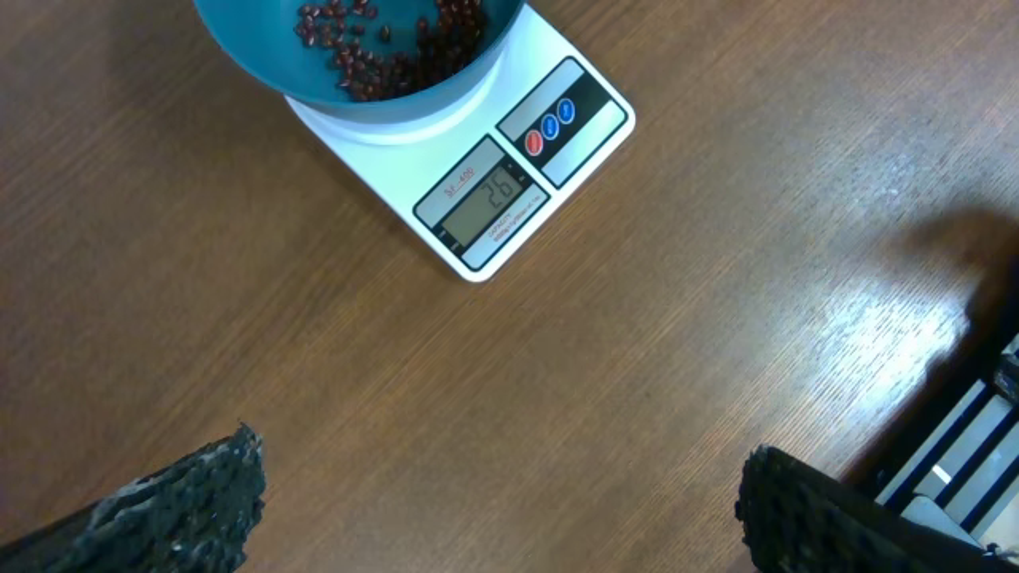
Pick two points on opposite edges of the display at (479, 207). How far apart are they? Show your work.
Real size ~ 5.1 cm
Endpoints: (452, 235), (511, 177)
Size in the image = sqrt((511 - 452)**2 + (235 - 177)**2) = 83 px
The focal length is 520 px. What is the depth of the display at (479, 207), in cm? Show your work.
Depth = focal length * real size / size in the image = 520 * 5.1 / 83 = 32.0 cm
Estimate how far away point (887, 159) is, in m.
0.345
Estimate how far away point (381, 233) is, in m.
0.332
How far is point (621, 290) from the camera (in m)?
0.332
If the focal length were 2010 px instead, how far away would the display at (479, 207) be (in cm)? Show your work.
Depth = focal length * real size / size in the image = 2010 * 5.1 / 83 = 123.5 cm
